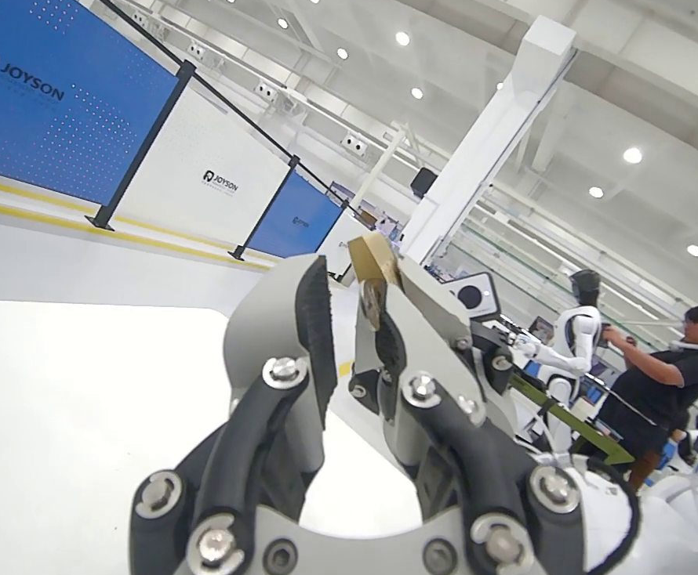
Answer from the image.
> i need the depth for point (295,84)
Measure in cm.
732 centimeters
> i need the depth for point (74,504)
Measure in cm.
30 centimeters
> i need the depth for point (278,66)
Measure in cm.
734 centimeters
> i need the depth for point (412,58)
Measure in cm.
624 centimeters
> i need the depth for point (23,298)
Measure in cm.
142 centimeters
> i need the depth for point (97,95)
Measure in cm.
199 centimeters
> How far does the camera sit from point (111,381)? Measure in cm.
46 centimeters
